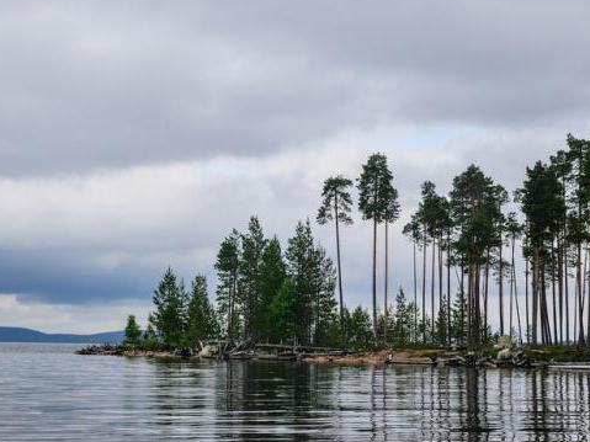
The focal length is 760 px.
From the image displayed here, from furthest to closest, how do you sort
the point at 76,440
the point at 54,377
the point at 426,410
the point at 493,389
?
1. the point at 54,377
2. the point at 493,389
3. the point at 426,410
4. the point at 76,440

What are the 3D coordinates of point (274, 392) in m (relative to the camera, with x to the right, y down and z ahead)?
(-1.17, 9.49, 41.95)

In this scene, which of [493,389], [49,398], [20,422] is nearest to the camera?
[20,422]

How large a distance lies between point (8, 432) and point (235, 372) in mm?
47669

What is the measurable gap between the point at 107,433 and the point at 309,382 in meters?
31.4

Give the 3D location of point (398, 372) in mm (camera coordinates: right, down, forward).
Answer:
(9426, 13900, 70174)

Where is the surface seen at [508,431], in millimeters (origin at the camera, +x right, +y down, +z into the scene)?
(6514, 6472, 23715)

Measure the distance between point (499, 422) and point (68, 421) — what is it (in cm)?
1477

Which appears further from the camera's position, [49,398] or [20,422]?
[49,398]

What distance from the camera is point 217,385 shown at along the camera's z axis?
157 feet

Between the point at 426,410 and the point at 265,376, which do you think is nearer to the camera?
the point at 426,410

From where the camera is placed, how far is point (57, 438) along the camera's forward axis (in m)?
20.9

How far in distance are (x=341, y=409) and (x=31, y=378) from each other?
35790 millimetres

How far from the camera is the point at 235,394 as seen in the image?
39.8 meters

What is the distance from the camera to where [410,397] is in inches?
1516

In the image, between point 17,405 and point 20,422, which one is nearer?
point 20,422

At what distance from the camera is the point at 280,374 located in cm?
6492

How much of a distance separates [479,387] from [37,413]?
1146 inches

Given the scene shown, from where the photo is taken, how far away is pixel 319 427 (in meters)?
24.2

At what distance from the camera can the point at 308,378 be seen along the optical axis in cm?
5794

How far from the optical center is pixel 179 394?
131ft

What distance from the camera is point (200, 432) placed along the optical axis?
74.5 ft

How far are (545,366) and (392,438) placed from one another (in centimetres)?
6412
